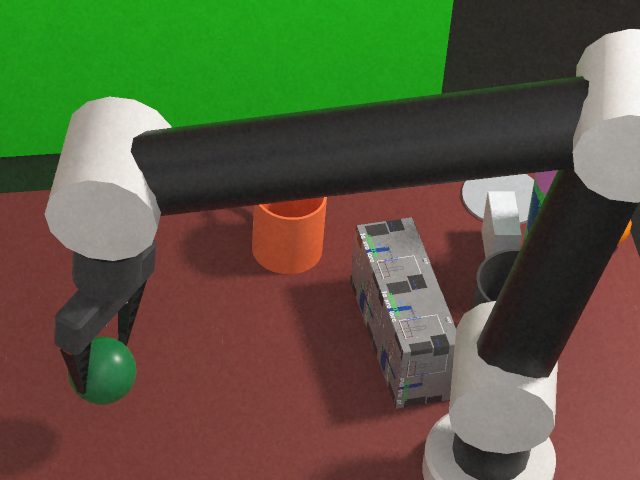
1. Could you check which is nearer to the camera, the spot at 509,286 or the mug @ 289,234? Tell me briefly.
Going with the spot at 509,286.
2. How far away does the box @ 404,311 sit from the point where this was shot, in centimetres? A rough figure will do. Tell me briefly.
Depth: 229 cm.
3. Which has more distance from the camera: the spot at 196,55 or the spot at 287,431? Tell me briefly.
The spot at 196,55, by depth.
